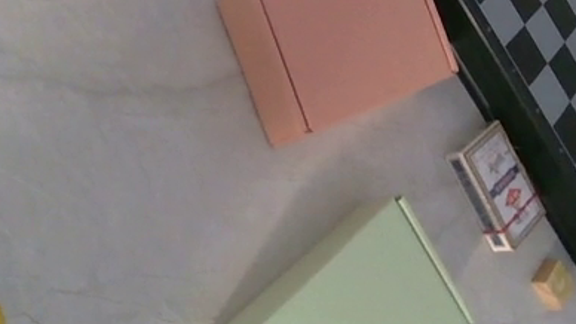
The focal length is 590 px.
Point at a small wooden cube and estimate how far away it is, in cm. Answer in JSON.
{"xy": [552, 284], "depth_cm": 47.7}
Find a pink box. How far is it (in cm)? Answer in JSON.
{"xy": [339, 36], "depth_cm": 37.3}
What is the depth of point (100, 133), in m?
0.319
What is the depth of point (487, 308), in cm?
44.9
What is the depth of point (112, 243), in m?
0.309
